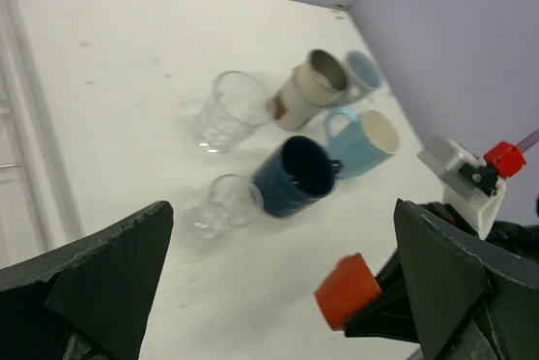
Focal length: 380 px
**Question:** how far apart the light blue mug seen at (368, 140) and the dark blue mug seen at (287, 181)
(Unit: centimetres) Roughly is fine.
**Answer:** 16cm

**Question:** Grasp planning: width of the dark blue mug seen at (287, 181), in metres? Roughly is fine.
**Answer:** 0.08m

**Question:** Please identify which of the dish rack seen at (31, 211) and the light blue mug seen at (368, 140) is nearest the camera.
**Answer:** the dish rack

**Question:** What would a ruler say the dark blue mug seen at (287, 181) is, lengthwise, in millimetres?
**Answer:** 114mm

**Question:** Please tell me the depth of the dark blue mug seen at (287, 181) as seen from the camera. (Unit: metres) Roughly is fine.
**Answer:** 0.46m

